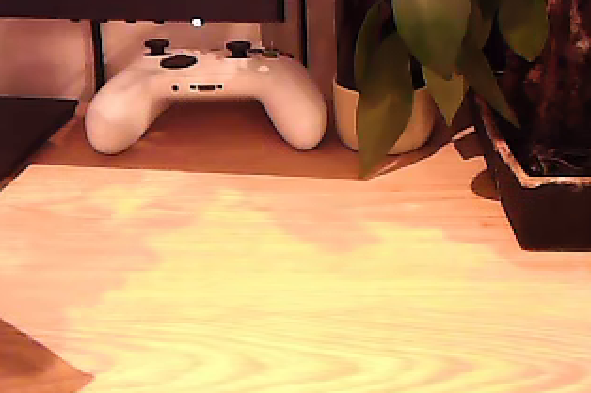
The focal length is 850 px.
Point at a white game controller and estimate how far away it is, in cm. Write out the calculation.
Pixel: (247, 74)
Endpoints: (94, 97), (318, 93)
Size in pixels = √((318 − 94)² + (97 − 93)²) = 224 px
Physical size ≈ 14.7 cm
Distance = focal length × physical size ÷ size in pixels = 850 × 14.7 ÷ 224 = 55.8 cm
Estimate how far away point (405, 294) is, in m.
0.411
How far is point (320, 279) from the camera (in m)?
0.424
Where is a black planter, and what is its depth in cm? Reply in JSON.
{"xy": [558, 211], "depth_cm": 42.5}
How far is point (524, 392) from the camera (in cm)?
34.7
